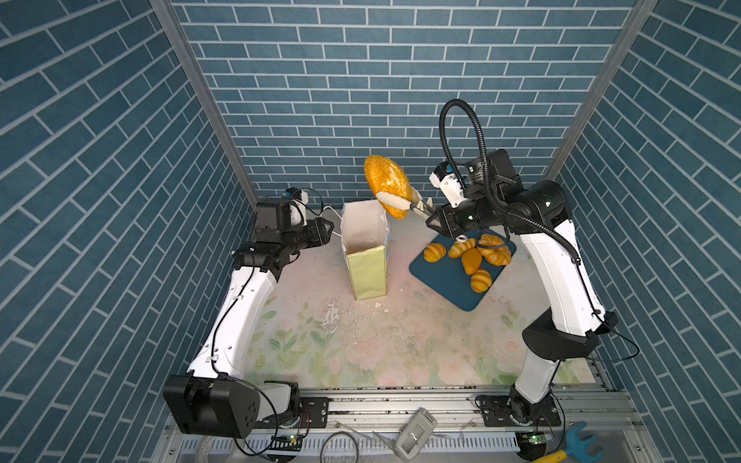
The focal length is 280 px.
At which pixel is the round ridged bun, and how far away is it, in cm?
(434, 252), 104.8 cm
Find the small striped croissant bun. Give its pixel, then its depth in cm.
(481, 279), 97.8 cm
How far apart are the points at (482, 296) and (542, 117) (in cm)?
64.2
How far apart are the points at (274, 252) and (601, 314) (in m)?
0.558
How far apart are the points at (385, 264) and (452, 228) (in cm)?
32.6
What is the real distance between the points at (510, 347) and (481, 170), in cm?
64.5
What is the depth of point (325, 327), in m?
0.910
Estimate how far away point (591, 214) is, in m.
0.919
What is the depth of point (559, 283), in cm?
43.5
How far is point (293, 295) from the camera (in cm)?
98.0
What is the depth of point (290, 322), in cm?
92.2
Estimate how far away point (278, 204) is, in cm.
56.0
